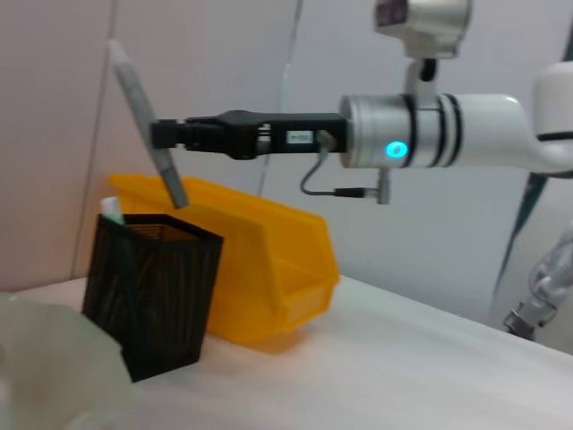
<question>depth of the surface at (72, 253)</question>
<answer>0.578 m.</answer>
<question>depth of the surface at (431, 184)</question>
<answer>0.856 m.</answer>
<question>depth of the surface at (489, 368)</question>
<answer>0.611 m.</answer>
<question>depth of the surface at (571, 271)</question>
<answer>1.781 m.</answer>
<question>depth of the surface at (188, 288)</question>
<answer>0.419 m.</answer>
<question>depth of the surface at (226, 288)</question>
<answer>0.501 m.</answer>
